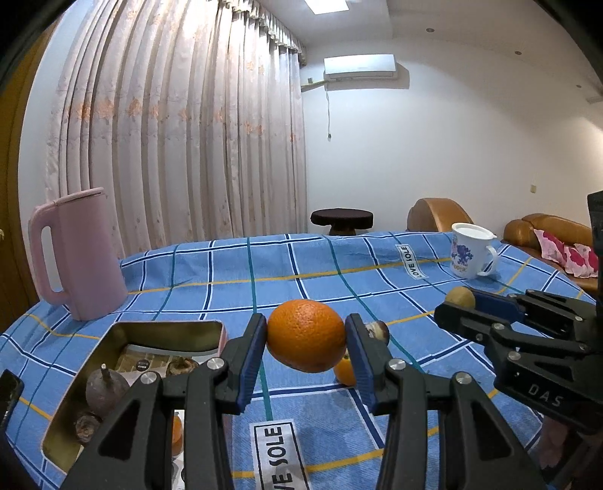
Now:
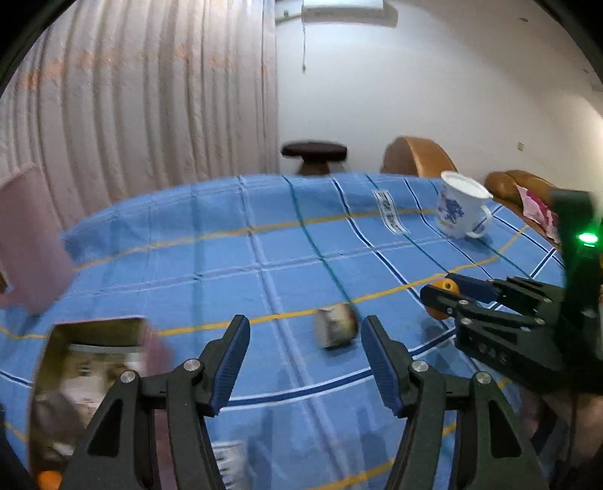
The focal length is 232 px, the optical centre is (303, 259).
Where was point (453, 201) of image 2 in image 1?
[462, 246]
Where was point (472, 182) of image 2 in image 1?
[480, 228]
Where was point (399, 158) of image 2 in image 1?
[421, 220]
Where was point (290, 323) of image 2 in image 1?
hidden
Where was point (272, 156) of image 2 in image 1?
[301, 222]
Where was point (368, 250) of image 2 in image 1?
[394, 291]
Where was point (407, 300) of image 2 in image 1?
[427, 324]
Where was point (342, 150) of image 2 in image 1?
[368, 216]
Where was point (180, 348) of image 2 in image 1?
hidden
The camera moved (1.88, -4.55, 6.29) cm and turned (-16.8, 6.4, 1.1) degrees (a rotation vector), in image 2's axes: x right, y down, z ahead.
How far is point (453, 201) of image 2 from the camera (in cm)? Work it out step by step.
Same point in image 1: (462, 246)
Lens distortion: too large to triangulate
Depth by eye ≈ 32.1 cm
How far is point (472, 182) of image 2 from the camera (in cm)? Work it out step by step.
Same point in image 1: (480, 228)
Lens distortion: too large to triangulate
Depth by eye ≈ 33.1 cm
